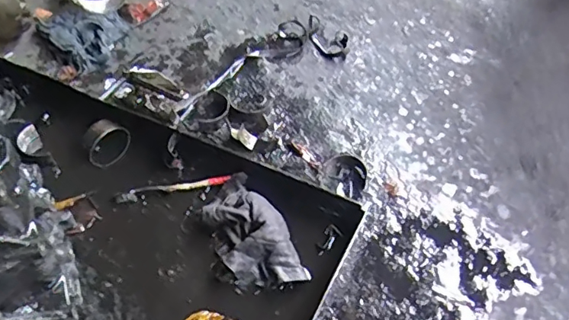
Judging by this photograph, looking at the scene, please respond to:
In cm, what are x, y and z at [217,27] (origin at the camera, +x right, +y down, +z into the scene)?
(-12.4, -24.8, 98.6)

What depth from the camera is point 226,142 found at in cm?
80.7

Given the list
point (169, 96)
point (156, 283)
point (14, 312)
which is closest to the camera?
point (14, 312)

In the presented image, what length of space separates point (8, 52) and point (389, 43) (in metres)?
0.681

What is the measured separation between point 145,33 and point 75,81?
0.525 feet

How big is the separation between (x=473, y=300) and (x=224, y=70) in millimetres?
555

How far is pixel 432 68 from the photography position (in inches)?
36.91

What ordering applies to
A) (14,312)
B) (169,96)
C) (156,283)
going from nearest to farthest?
(14,312) < (156,283) < (169,96)

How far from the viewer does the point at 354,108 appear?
2.837 feet

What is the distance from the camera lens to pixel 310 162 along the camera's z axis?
787 millimetres

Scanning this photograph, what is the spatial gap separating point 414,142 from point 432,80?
0.156 metres

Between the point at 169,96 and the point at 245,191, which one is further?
the point at 169,96

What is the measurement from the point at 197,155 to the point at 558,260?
0.528 metres

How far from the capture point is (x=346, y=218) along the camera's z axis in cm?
69.3

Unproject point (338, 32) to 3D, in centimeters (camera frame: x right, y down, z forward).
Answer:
(10.3, -24.3, 98.5)

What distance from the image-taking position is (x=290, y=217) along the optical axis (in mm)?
698

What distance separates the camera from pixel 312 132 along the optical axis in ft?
2.721

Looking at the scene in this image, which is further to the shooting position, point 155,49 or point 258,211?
point 155,49

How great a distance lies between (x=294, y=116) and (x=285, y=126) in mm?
27

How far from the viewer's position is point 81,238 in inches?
27.17

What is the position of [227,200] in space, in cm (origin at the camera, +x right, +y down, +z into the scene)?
(-7.6, 5.4, 70.3)

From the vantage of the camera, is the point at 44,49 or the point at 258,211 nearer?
the point at 258,211

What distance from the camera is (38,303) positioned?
590mm
